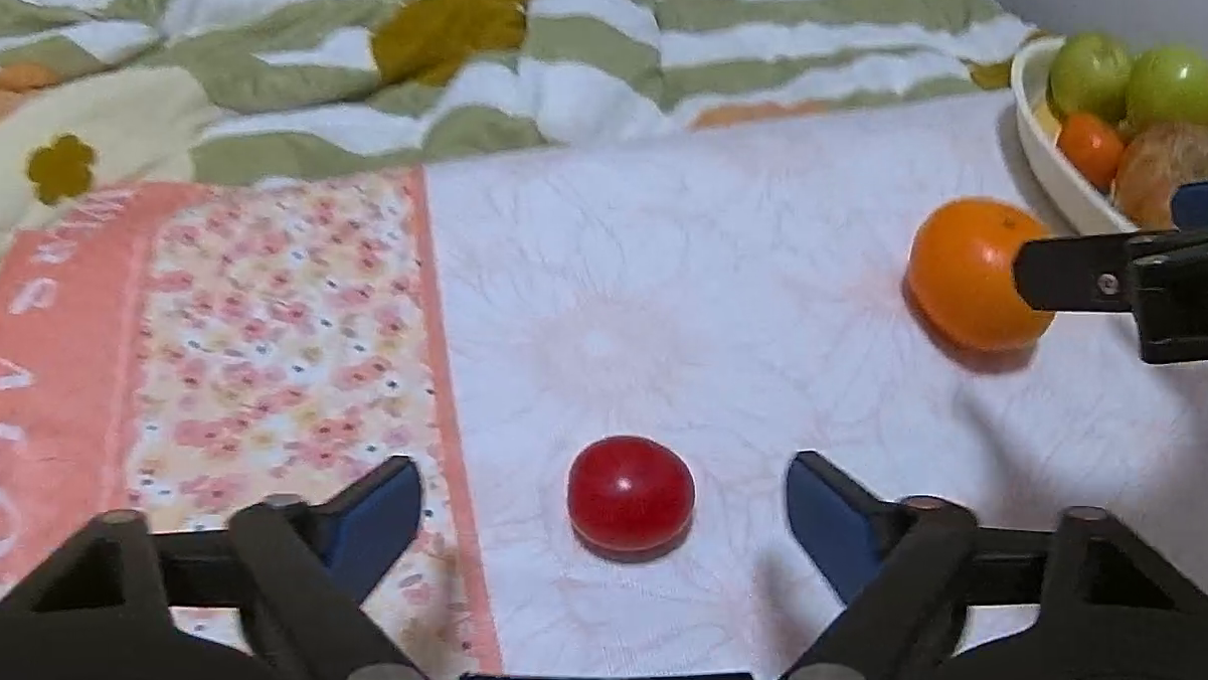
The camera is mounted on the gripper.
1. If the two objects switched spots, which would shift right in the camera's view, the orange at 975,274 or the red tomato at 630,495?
the red tomato
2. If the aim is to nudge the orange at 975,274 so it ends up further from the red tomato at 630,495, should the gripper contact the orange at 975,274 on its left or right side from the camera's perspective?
left
